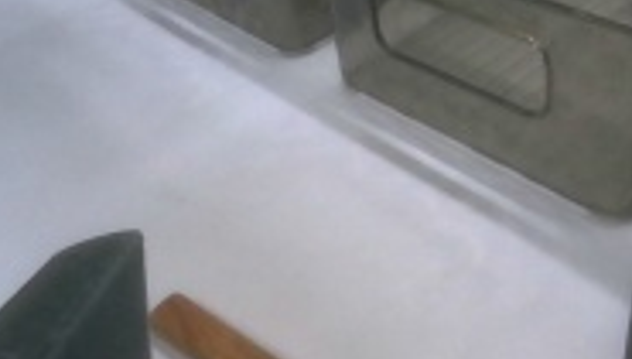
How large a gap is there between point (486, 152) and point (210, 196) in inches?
4.44

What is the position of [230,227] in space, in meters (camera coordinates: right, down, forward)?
(-0.033, 0.019, 0.290)

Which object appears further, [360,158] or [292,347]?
[360,158]

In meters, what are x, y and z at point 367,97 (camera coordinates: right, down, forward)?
(0.023, -0.037, 0.341)

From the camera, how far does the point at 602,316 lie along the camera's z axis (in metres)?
0.23

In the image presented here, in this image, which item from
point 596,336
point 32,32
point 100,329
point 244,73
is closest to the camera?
point 100,329

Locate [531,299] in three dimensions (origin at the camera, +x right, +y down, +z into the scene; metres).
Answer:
(0.071, 0.040, 0.242)

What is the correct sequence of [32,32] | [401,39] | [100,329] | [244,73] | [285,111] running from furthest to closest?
[32,32] > [244,73] > [285,111] > [401,39] > [100,329]

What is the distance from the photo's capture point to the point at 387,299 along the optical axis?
251 mm

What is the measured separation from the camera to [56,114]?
37.0 centimetres

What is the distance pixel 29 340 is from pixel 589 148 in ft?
0.71

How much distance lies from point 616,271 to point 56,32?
0.33 metres

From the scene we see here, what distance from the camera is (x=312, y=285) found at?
26.1cm

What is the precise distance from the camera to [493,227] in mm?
269

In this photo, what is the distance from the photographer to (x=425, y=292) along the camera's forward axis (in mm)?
251

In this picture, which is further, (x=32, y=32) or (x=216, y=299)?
(x=32, y=32)

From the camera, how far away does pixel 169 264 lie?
0.28 m

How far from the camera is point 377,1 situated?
29.6 cm

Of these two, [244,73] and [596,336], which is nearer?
[596,336]

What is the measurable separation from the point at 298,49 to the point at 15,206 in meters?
0.15

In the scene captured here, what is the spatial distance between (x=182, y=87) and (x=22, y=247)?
0.12 meters

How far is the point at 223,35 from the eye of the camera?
1.324ft

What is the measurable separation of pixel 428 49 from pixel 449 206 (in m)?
0.07
